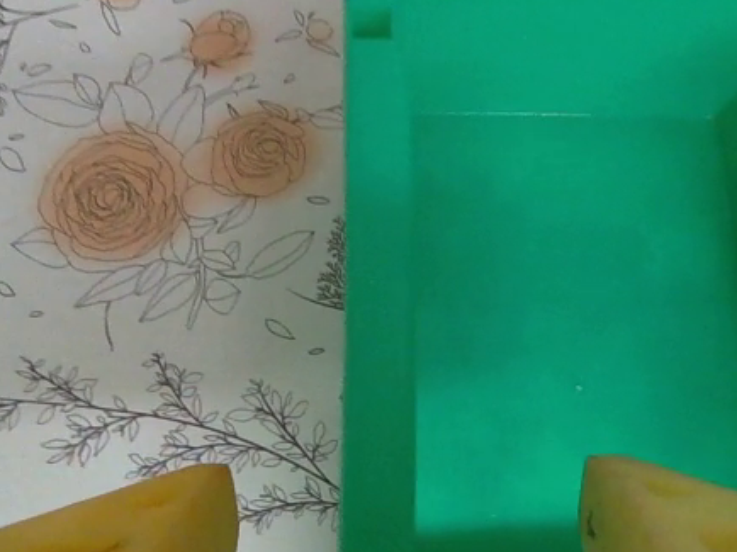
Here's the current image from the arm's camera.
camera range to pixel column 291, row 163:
188 millimeters
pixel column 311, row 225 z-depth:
184 millimeters
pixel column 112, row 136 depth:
189 millimeters
